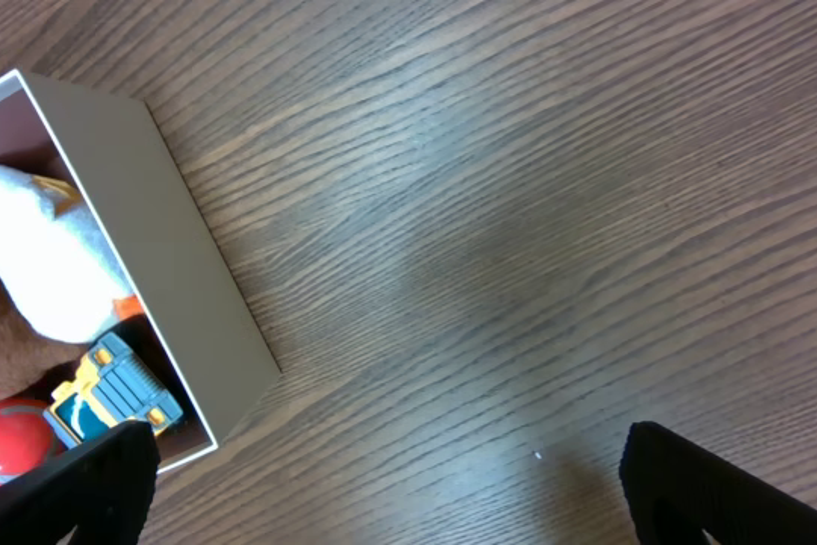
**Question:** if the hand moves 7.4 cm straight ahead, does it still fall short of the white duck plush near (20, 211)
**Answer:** Yep.

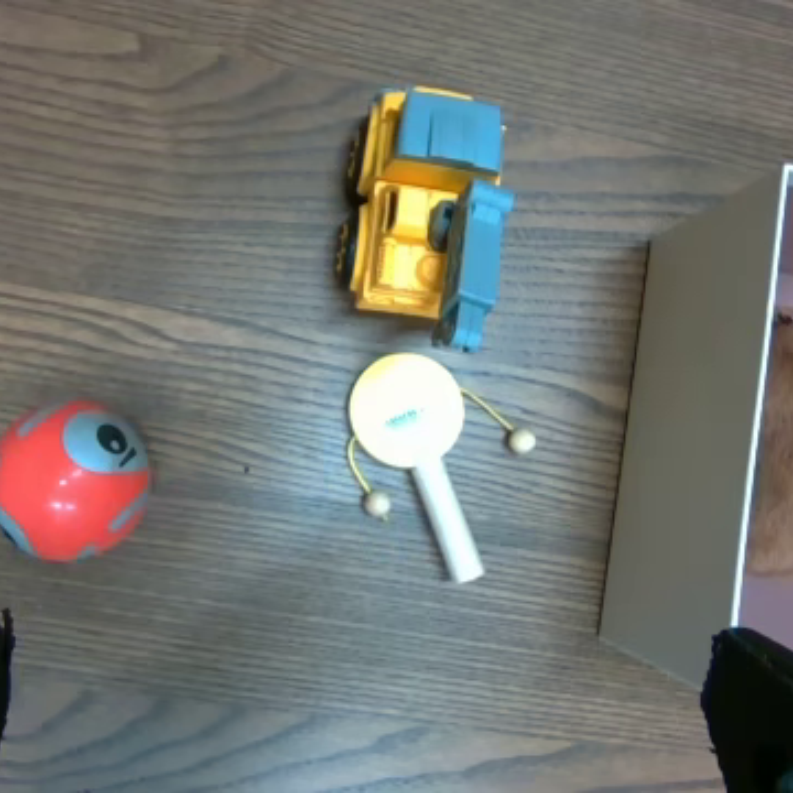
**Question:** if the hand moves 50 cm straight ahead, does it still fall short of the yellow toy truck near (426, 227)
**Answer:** Nope.

